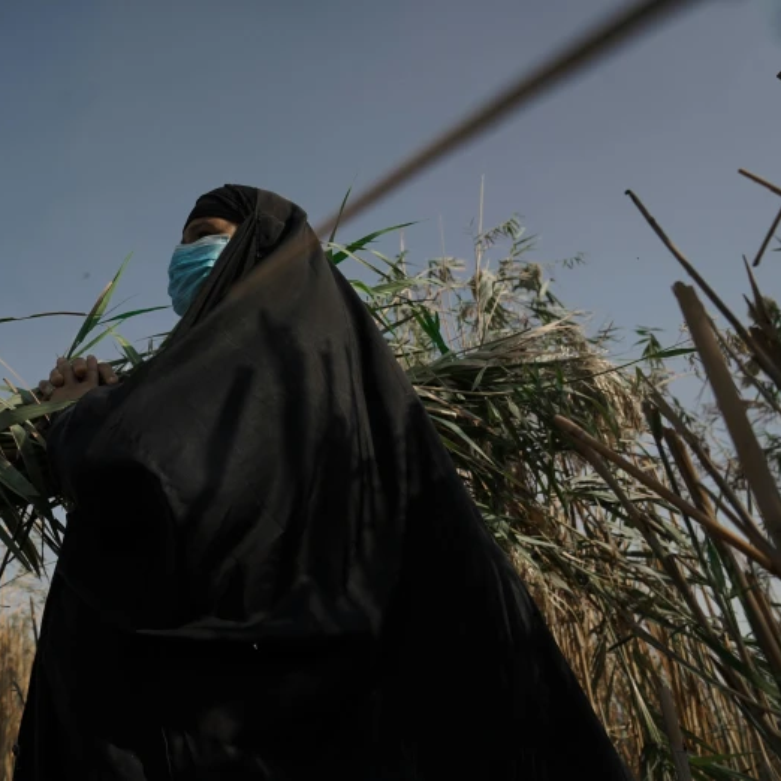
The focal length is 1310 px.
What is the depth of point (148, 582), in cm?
168.9
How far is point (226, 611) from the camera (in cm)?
165.5
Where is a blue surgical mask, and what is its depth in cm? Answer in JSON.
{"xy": [192, 270], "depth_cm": 219.1}
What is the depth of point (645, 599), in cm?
255.9
